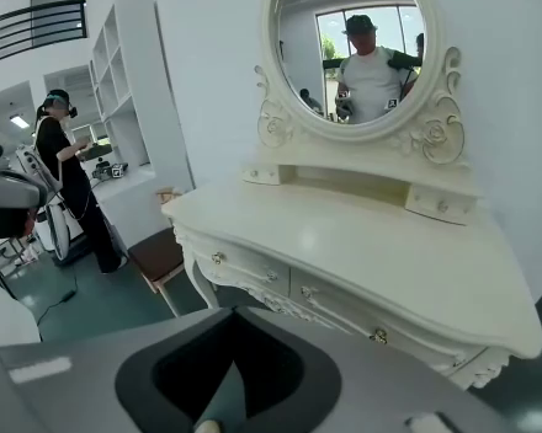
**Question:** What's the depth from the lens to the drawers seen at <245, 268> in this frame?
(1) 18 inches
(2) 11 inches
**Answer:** 1

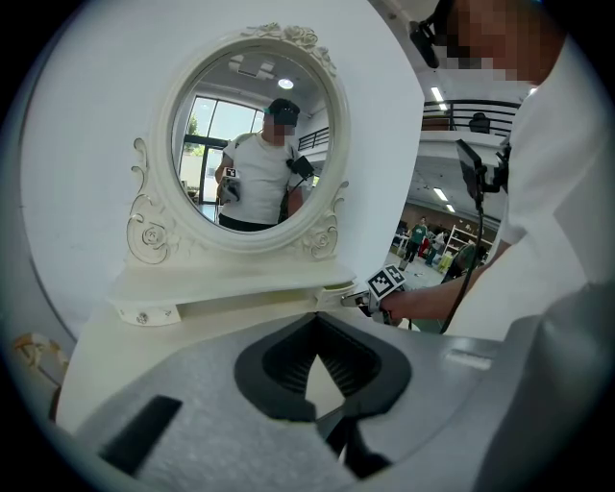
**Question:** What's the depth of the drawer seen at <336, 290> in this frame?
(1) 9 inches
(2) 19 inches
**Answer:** 2

